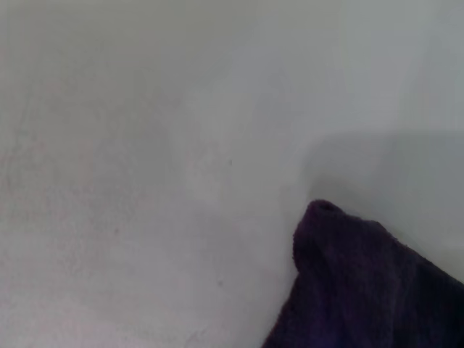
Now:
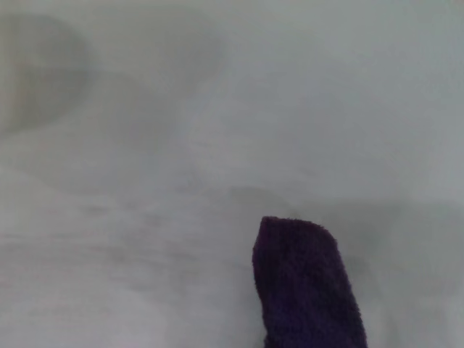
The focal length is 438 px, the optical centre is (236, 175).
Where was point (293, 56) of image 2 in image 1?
out of view
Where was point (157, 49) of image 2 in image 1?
out of view
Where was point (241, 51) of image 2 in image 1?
out of view
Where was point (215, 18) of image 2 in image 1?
out of view
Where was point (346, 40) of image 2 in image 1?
out of view
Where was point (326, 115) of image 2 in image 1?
[46, 55]
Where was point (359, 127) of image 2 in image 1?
[90, 60]
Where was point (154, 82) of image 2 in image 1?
out of view
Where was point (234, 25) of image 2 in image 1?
out of view
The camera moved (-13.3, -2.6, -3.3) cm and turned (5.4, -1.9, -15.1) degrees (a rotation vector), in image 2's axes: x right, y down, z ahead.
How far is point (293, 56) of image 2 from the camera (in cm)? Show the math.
Match in image 1: out of view, so can't triangulate
Depth ~ 28.5 cm
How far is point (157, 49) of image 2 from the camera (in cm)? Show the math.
Match in image 1: out of view, so can't triangulate
Depth ~ 27.1 cm
